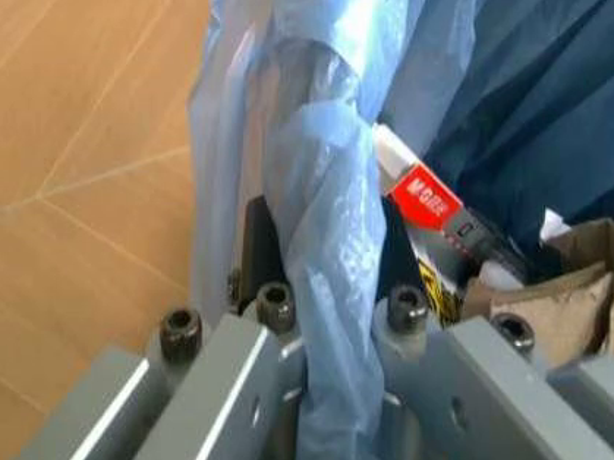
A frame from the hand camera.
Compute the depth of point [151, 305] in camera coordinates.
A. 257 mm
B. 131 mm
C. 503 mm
C. 503 mm
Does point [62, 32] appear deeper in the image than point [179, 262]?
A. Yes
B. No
A. Yes
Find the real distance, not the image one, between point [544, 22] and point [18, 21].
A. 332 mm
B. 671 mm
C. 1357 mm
B. 671 mm
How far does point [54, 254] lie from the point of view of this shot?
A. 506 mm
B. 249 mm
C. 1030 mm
A. 506 mm
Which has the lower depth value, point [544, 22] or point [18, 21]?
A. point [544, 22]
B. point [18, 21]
A. point [544, 22]
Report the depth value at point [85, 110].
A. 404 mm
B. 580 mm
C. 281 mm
B. 580 mm
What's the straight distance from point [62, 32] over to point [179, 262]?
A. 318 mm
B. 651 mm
A. 318 mm
